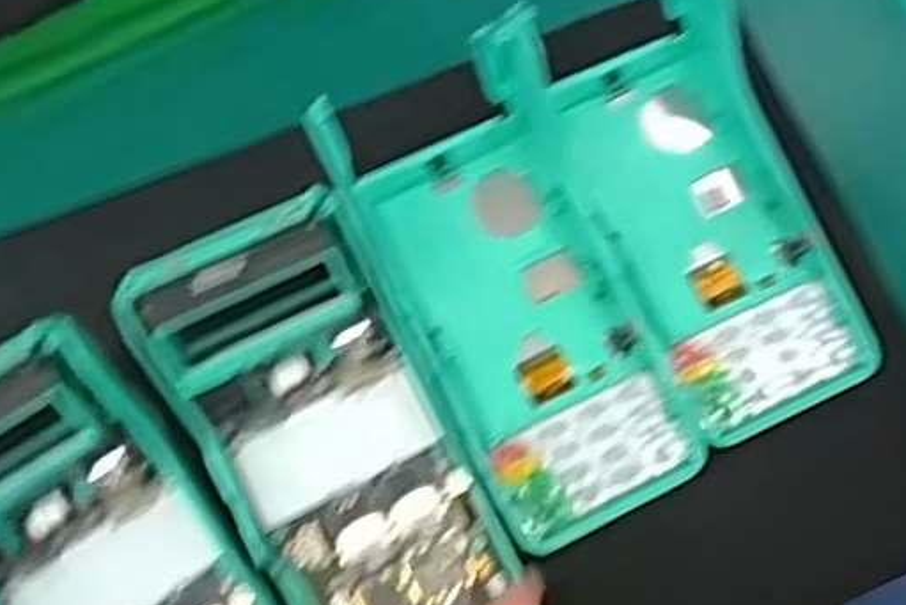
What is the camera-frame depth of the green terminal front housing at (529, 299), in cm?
37.5
